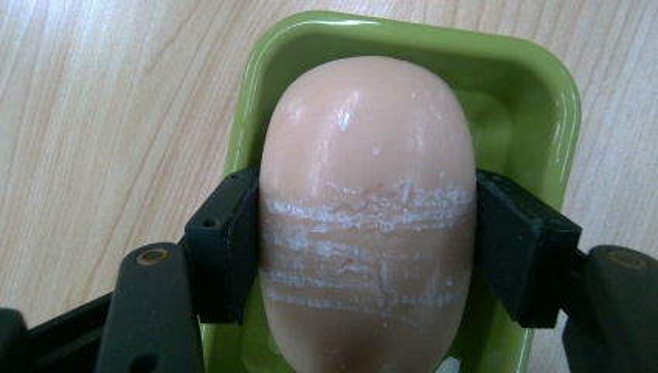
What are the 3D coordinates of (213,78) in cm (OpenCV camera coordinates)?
(-4.8, -4.4, 13.8)

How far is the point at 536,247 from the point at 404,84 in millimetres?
42

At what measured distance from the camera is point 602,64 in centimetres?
11.9

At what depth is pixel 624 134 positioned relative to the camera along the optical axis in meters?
0.118

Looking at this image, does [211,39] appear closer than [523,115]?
No

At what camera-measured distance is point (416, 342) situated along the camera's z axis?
0.074 meters

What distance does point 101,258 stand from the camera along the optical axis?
0.474 feet

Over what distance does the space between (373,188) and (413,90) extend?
0.94 inches

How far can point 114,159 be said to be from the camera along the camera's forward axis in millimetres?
144

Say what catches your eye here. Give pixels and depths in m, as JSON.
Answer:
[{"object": "green soap dish", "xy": [536, 100], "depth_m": 0.098}]

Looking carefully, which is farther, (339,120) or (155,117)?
(155,117)

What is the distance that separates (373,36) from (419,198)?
5.4 centimetres

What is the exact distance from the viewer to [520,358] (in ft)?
0.272

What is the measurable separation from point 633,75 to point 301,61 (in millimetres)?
117

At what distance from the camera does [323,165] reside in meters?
0.070

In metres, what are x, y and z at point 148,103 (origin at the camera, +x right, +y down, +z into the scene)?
(-0.076, -0.035, 0.141)

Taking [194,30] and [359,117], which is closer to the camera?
[359,117]

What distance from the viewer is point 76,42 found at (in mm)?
146
